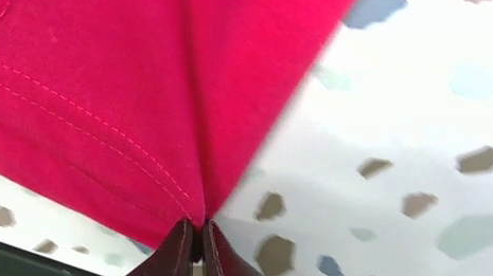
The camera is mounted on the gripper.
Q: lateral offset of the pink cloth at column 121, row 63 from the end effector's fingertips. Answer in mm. 24 left
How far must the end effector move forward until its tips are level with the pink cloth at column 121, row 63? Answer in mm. 31
